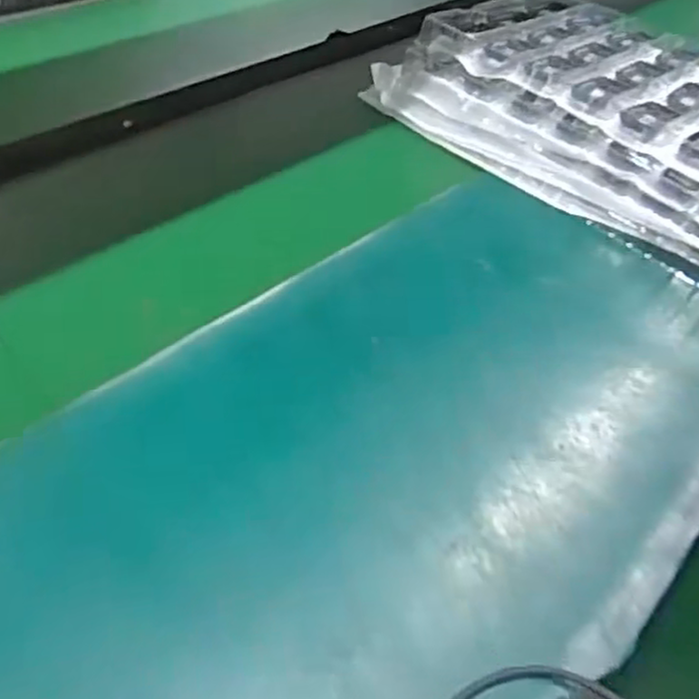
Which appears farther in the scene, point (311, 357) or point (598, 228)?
point (598, 228)

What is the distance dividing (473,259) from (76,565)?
17.08 inches

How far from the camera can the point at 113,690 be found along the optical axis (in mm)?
391

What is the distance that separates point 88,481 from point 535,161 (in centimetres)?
55.8

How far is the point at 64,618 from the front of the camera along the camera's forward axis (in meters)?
0.405

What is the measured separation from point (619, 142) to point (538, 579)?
455 mm

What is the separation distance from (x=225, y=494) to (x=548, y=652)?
207mm

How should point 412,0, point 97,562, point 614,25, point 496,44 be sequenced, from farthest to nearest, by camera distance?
point 412,0, point 614,25, point 496,44, point 97,562

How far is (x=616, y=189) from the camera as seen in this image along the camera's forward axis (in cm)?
75.6

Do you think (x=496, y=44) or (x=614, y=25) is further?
(x=614, y=25)

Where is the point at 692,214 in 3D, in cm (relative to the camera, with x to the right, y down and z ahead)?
(32.1, -13.3, 69.9)

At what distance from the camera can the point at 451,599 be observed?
1.516 ft

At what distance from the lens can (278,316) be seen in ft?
1.874

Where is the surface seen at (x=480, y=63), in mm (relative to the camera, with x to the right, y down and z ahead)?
(151, -332, 801)

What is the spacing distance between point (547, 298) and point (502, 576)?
11.48 inches

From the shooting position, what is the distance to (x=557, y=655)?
0.445m

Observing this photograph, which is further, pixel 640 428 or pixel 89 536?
pixel 640 428

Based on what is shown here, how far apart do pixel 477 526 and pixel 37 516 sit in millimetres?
279

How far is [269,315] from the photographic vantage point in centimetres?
57.0

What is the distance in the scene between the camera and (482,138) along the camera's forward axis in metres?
0.792

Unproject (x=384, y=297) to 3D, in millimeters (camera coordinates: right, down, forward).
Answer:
(28, -48, 612)

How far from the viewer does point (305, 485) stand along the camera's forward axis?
49.4 centimetres

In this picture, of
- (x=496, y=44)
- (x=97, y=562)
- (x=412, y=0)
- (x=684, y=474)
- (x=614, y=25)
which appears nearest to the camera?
(x=97, y=562)
